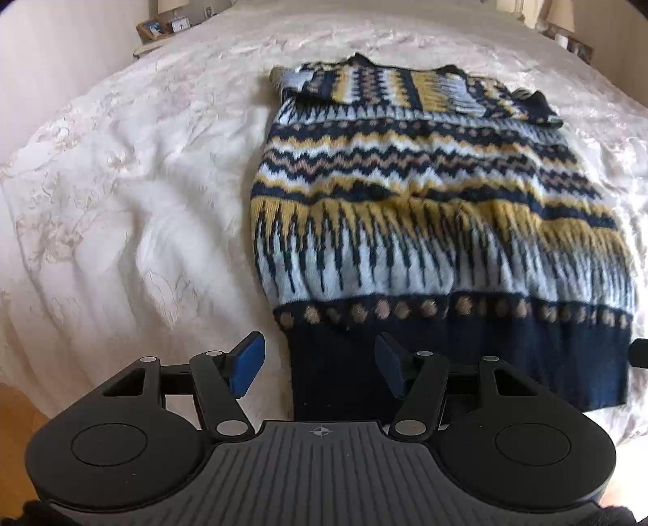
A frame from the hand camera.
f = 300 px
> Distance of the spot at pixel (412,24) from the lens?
0.696 metres
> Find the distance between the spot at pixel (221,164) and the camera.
0.262 metres
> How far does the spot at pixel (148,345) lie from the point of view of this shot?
0.170 metres
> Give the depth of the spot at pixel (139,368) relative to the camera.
0.079 metres
